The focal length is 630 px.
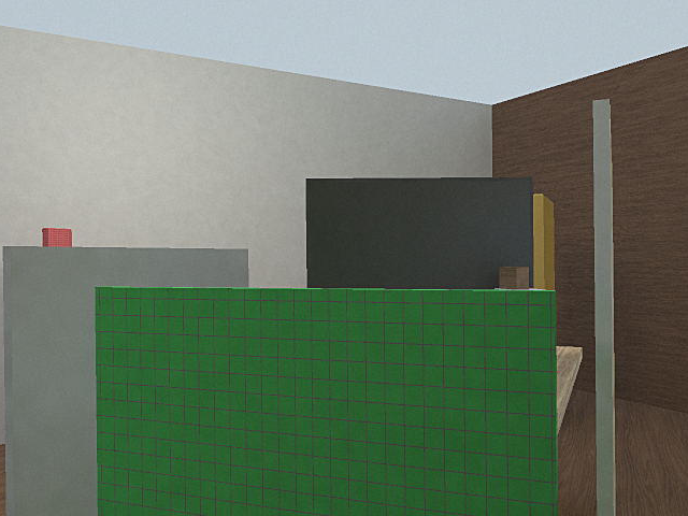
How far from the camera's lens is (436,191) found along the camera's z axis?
1.535 meters

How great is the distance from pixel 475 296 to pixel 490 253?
0.771 meters

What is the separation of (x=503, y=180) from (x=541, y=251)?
971 mm

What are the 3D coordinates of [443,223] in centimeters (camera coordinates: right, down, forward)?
(24.3, -8.6, 153.5)

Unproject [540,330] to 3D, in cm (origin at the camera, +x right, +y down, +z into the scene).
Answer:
(23.9, 8.8, 75.7)

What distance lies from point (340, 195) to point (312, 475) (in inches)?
31.52

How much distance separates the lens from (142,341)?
0.999m

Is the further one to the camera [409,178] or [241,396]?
[409,178]

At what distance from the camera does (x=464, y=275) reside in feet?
5.033

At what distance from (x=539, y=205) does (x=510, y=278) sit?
1.089m

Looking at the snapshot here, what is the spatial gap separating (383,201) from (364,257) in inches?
5.65

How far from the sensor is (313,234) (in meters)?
1.541

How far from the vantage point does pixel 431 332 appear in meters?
0.812

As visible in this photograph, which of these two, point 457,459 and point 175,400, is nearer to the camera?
point 457,459

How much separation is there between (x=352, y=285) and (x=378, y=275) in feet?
0.228

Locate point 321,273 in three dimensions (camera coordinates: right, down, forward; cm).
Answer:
(-5.3, 3.8, 154.1)

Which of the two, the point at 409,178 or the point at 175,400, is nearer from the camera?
the point at 175,400

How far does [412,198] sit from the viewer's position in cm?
153.6

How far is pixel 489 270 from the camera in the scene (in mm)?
1533

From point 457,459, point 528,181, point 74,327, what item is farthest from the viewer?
point 528,181

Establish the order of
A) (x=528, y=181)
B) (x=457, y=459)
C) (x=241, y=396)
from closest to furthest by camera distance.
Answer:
(x=457, y=459)
(x=241, y=396)
(x=528, y=181)

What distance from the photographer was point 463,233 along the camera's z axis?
153.4cm

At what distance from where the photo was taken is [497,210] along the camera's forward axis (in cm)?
153.2
